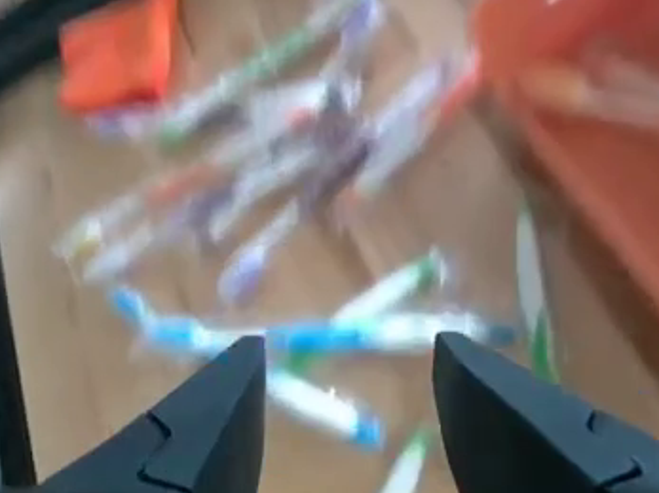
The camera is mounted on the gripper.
point (462, 105) distance to camera ... 13.6 inches
point (52, 205) depth estimate ... 16.5 inches
range to point (12, 228) ... 16.8 inches
lens-to-point (629, 272) distance ... 11.3 inches
nearest pick (point (342, 289), point (166, 401)) ... Point (166, 401)
